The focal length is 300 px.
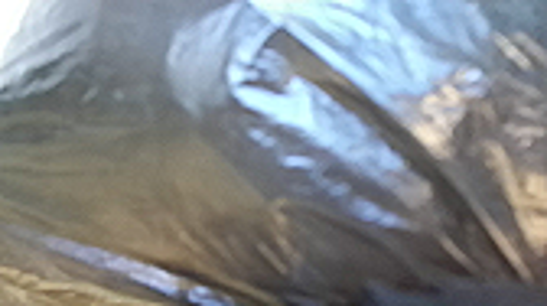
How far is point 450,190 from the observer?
5.38 inches

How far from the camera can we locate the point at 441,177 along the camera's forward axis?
137mm

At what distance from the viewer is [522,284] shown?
134mm
